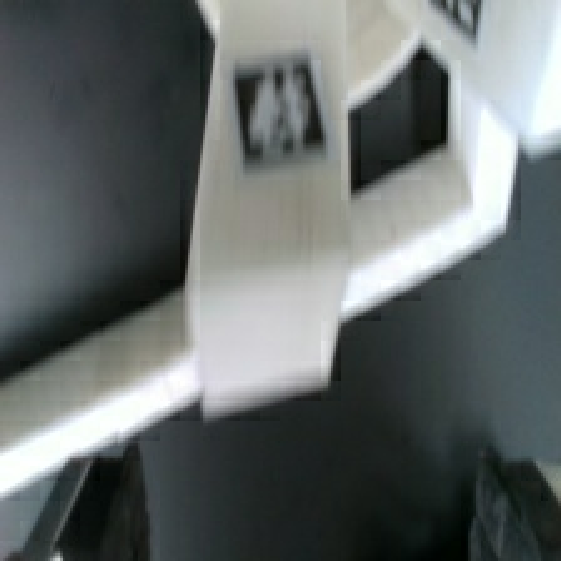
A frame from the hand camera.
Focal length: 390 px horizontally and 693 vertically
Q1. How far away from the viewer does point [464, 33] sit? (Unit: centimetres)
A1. ~11.0 cm

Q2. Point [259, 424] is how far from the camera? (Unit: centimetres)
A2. ~30.0 cm

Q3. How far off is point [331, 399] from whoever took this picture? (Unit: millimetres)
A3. ~304 mm

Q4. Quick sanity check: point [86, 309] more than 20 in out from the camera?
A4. no

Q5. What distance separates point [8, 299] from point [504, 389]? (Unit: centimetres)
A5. ~36.7 cm

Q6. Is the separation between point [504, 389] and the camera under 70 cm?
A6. yes

